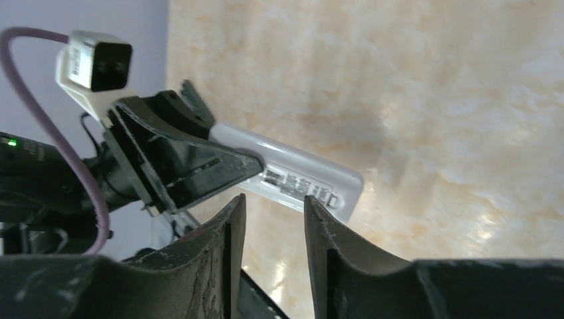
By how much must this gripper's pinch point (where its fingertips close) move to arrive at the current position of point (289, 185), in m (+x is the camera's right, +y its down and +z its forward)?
(0.010, -0.002, 0.079)

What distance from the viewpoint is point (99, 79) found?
0.749 ft

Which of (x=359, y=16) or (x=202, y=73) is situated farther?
(x=202, y=73)

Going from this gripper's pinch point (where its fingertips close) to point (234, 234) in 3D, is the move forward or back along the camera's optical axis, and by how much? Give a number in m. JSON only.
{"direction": "back", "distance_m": 0.043}

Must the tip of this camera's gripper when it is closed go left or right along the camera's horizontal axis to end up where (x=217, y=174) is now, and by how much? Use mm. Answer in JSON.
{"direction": "left", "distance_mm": 48}

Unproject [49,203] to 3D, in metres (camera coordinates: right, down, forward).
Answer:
(-0.197, 0.036, 0.240)

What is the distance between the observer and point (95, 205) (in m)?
0.249

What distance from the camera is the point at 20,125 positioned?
0.537 m

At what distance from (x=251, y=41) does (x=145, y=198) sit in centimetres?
26.4

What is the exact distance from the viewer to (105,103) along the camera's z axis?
0.234 meters

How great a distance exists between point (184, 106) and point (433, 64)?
0.219 m

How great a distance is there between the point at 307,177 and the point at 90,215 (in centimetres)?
21.5

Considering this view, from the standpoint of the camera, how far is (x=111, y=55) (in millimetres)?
231

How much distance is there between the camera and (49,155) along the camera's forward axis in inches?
9.30

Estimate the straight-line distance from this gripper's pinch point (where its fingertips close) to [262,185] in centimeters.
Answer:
8.5

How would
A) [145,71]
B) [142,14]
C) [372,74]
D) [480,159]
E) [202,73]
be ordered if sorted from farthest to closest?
[145,71], [142,14], [202,73], [372,74], [480,159]

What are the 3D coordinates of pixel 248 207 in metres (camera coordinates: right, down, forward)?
(-0.052, 0.070, 0.442)

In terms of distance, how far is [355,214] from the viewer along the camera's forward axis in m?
0.298

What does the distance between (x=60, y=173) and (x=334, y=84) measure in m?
0.265

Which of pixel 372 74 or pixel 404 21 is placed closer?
pixel 404 21

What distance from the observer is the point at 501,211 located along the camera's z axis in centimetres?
20.4

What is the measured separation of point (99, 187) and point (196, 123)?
0.105 m

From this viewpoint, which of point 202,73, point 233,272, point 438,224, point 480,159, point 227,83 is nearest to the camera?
point 233,272

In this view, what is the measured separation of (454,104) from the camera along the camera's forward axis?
22.0 cm

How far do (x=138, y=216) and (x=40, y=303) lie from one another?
824mm

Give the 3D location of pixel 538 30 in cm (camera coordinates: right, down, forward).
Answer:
(16.3, -8.3, 18.1)

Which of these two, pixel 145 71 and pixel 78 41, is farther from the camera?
pixel 145 71
